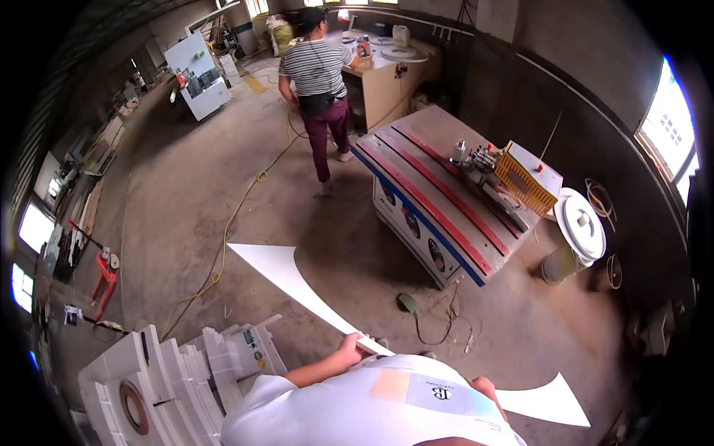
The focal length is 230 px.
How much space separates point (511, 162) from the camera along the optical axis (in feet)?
2.502

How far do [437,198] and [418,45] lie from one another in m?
2.021

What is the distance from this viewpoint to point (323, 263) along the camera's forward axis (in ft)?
5.871

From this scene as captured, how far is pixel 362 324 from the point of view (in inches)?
57.62

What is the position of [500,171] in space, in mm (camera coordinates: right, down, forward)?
(627, -239, 835)

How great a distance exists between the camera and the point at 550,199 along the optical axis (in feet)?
2.173

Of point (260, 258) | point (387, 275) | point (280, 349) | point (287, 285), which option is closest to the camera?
point (287, 285)

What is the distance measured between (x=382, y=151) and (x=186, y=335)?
2.163 metres

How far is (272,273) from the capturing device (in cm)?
90.6

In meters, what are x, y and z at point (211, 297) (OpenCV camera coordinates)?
(-1.242, 0.611, 1.596)

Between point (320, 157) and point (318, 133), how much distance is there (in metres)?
0.214

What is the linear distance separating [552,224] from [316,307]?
2269 millimetres

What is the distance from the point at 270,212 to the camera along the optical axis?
1995 mm

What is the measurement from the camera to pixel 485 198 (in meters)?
0.964

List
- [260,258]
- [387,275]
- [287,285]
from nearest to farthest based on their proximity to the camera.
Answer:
[287,285] < [260,258] < [387,275]

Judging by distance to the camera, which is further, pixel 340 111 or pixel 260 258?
pixel 340 111

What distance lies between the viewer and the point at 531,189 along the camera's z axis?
28.31 inches

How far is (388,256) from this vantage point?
1798 millimetres

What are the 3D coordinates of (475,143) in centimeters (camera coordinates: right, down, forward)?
(71.4, -50.1, 118.4)

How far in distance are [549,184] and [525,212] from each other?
0.262 metres

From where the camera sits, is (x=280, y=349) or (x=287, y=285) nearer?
(x=287, y=285)

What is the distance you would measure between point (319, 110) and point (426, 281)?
4.781ft

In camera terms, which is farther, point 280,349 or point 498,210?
point 280,349
